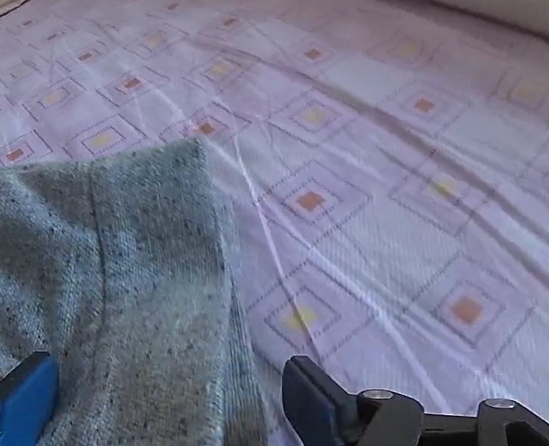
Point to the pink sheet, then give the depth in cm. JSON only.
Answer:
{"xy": [477, 203], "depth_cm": 21.5}

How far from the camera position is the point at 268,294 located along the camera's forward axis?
0.653 ft

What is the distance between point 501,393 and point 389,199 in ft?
0.321

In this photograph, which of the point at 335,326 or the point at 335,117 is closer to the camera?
the point at 335,326

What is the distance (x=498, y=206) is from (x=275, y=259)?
3.60 inches

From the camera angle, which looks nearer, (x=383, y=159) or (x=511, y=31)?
(x=383, y=159)

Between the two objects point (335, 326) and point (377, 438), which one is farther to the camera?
point (335, 326)

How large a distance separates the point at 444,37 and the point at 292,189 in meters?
0.157

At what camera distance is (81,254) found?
16.5 centimetres

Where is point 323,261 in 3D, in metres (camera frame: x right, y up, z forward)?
(0.018, -0.014, 0.206)

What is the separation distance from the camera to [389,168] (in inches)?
9.48

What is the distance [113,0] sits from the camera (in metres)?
0.474

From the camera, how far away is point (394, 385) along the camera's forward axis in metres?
0.161

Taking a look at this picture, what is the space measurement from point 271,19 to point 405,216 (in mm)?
209

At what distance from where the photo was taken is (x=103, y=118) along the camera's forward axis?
0.311 metres

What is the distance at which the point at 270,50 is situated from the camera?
33.4 cm

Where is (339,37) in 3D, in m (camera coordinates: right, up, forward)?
(0.043, 0.113, 0.333)

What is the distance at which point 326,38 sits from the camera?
0.335m
